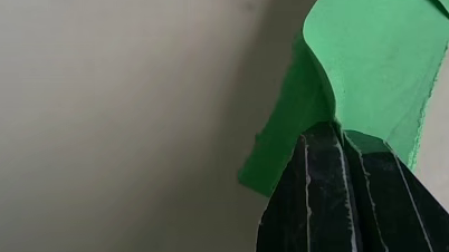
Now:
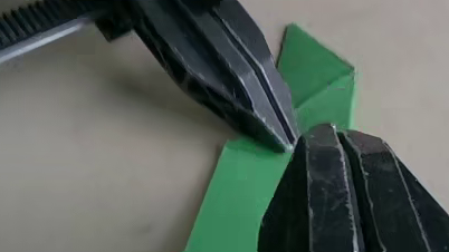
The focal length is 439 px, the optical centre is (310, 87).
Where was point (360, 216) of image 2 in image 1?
on the gripper
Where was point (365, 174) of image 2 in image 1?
on the gripper
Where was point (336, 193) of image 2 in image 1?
on the gripper
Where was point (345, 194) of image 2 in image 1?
on the gripper
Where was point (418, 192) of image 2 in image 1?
on the gripper
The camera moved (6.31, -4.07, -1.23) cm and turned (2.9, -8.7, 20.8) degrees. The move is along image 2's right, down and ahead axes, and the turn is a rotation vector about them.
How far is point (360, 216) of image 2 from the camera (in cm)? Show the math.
Match in image 1: it moves with the camera, so can't triangulate
Depth ~ 6.6 cm
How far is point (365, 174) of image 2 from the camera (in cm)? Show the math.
Match in image 1: it moves with the camera, so can't triangulate
Depth ~ 7.2 cm
